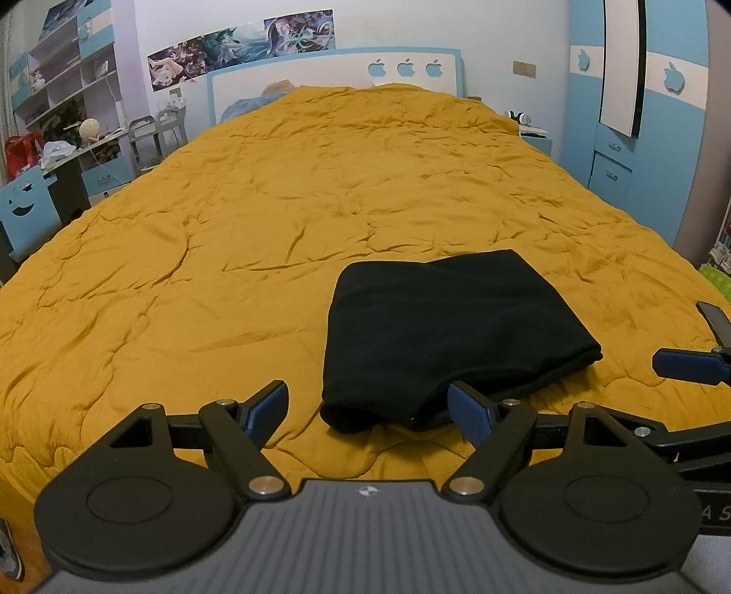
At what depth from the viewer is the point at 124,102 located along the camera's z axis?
4.590ft

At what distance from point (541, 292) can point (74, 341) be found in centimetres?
54.5

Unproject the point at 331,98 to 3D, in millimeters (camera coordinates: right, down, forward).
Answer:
(-163, -976, 1385)

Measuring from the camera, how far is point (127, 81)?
1345 mm

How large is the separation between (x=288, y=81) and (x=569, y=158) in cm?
186.5

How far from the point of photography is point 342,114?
132.4cm

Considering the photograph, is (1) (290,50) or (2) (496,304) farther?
(1) (290,50)

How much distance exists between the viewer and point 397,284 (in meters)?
0.335

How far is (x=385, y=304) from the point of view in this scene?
1.008 feet

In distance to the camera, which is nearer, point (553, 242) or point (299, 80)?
point (553, 242)

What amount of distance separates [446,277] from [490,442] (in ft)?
0.917

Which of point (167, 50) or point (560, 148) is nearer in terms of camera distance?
point (167, 50)

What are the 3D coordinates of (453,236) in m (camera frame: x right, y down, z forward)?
(0.137, -0.108, 0.516)

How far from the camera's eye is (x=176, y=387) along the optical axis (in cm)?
25.9

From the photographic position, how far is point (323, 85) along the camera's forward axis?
5.420ft

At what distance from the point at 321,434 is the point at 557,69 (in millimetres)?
2488

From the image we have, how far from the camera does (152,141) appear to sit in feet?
5.144

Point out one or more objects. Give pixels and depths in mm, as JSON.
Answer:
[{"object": "black pants", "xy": [448, 334], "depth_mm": 265}, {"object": "mustard-yellow quilt", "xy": [229, 238], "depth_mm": 574}]
